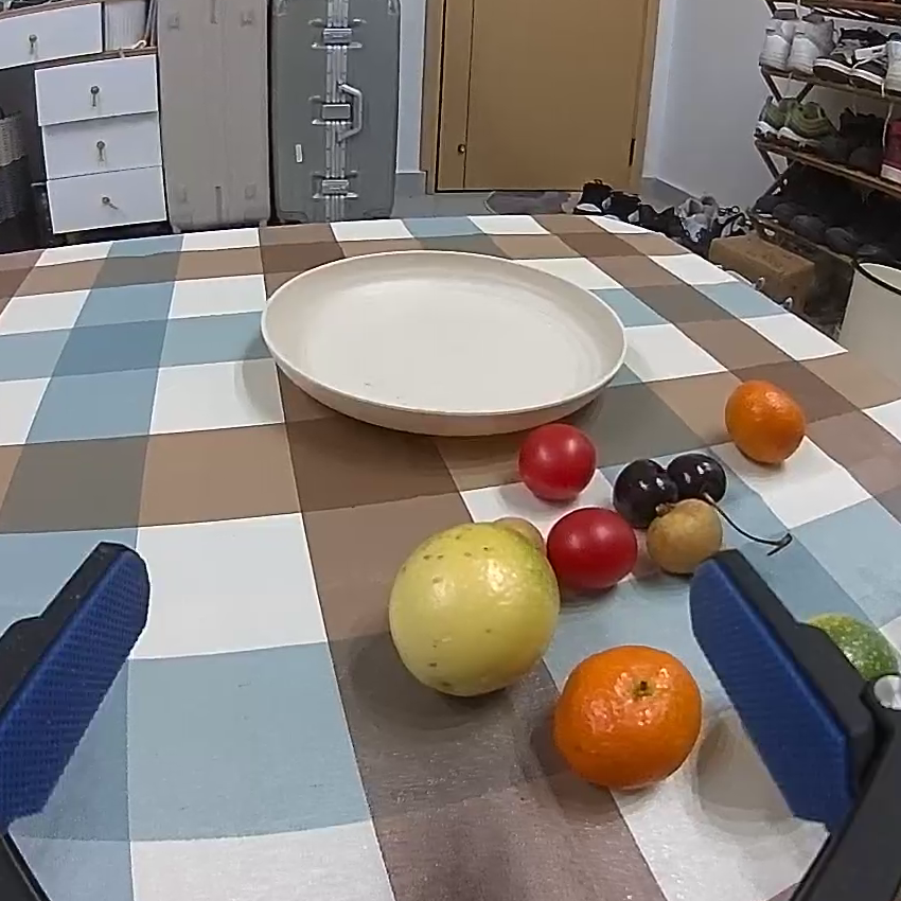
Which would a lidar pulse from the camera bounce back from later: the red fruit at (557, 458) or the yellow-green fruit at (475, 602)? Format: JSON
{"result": "the red fruit"}
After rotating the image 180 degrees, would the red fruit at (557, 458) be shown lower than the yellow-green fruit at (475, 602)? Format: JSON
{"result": "yes"}
